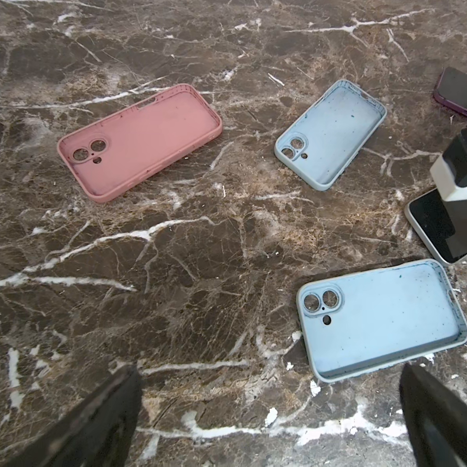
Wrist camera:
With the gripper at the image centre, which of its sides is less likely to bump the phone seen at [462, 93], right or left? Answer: left
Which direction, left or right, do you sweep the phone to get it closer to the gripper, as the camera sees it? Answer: left
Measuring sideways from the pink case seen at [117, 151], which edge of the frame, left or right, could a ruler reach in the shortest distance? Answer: left
